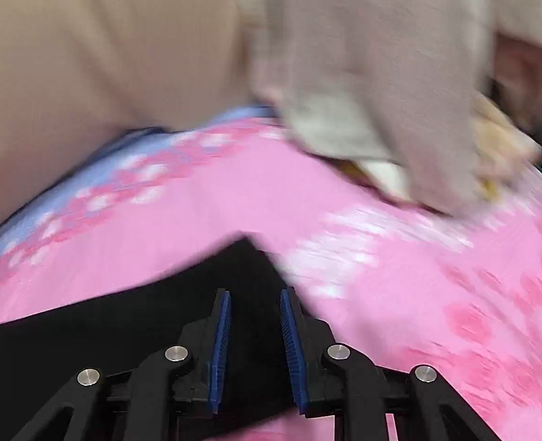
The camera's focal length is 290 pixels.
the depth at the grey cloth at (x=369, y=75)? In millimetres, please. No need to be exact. The depth is 261 mm.
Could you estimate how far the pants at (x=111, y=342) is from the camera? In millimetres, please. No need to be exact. The pants at (x=111, y=342) sits about 194 mm away.
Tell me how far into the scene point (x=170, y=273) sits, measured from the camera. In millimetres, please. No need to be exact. Somewhere near 238 mm.
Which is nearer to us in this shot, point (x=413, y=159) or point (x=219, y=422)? Point (x=219, y=422) is closest.
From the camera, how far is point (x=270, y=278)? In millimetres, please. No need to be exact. It's about 216 mm away.
